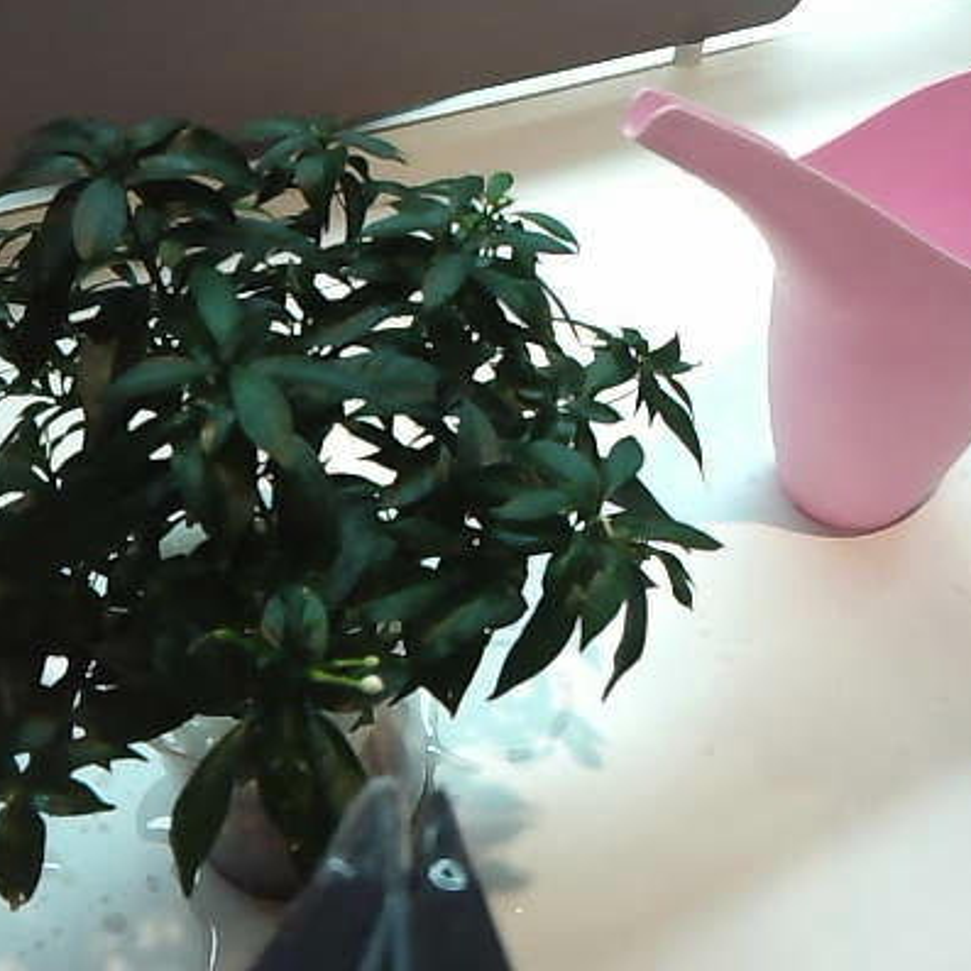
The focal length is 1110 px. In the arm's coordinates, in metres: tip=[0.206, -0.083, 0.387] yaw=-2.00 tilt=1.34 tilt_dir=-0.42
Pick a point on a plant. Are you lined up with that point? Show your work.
Plant: at (280, 456)
Going straight down, the gripper lands: below the image
Gap right in the image ≈ -0.039 m
Gap up in the image ≈ 0.100 m
Image right, in the arm's axes = (cos(yaw), sin(yaw)) = (cos(-2.00), sin(-2.00)) = (-0.416, -0.909)
Image up, in the arm's axes = (-sin(yaw), cos(yaw)) = (0.909, -0.416)
Move = gap right · image right + gap up · image up = -0.039 · (-0.416, -0.909) + 0.100 · (0.909, -0.416) = (0.107, -0.006) m
Target = tip + move = (0.206, -0.083) + (0.107, -0.006) = (0.313, -0.089) m
Length of the move = √(0.107² + (-0.006)²) = 0.107 m
Lined up (within 0.02 m)? 0.107 ≥ 0.02, so no
